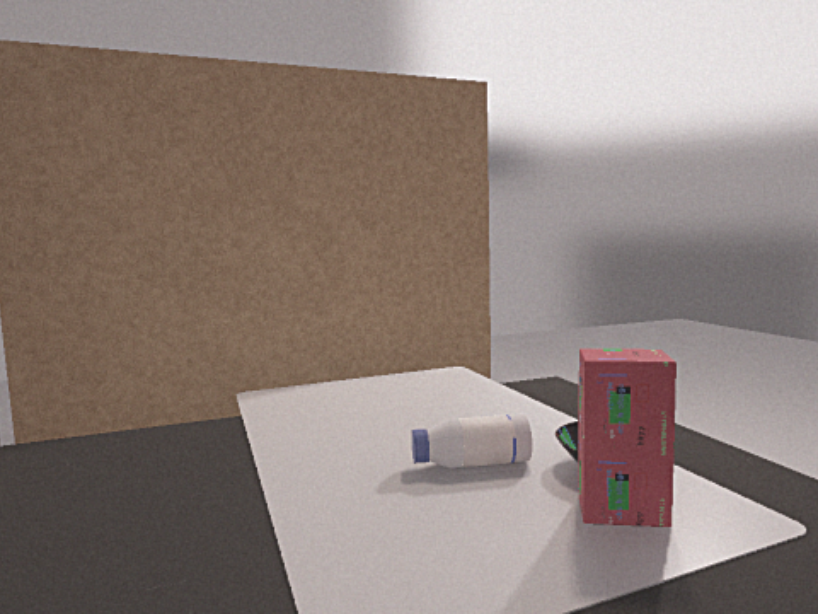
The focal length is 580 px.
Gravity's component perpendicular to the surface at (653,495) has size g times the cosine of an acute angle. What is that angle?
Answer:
~90 deg
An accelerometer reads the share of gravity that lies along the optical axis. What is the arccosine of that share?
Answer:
~83 deg
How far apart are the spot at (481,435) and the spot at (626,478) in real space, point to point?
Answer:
~14.1 centimeters
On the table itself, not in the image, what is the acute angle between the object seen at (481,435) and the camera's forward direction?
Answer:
~84 deg
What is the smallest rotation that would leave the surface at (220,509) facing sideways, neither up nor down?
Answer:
~90 deg
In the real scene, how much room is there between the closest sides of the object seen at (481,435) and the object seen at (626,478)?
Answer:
~6.4 centimeters
